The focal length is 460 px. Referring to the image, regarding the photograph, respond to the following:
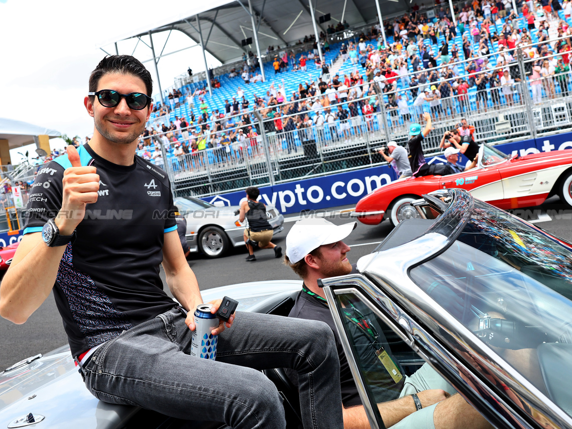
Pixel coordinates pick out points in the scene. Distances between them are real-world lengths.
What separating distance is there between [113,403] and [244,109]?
2196cm

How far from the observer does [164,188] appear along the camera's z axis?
2.09 meters

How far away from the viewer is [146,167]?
207 cm

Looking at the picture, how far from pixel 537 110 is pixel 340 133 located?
488 centimetres

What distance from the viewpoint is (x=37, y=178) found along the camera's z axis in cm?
170

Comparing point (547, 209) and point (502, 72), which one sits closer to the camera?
point (547, 209)

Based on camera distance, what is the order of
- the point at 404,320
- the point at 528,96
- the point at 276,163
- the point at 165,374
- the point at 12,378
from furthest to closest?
the point at 276,163
the point at 528,96
the point at 12,378
the point at 165,374
the point at 404,320

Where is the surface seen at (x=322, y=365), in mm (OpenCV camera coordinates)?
(135, 556, 1677)

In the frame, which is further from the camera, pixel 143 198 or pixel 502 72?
pixel 502 72

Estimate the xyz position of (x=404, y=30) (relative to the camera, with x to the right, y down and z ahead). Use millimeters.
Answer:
(6010, -9308, 23067)

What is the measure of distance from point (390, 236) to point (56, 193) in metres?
1.28

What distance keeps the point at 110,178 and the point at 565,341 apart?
1.65 m

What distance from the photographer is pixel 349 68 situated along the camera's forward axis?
24.1 meters

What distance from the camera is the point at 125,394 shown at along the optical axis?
61.6 inches

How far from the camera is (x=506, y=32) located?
17907mm

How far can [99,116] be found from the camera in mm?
1790

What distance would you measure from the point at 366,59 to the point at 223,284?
19364mm

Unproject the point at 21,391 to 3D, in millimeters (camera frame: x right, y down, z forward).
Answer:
(-1174, 785, 2030)

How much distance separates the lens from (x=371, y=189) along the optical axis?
495 inches

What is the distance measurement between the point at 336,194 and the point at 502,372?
1192cm

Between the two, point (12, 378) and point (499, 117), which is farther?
point (499, 117)

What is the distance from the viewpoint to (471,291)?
1.31 metres

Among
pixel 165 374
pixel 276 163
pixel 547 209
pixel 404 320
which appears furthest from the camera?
pixel 276 163
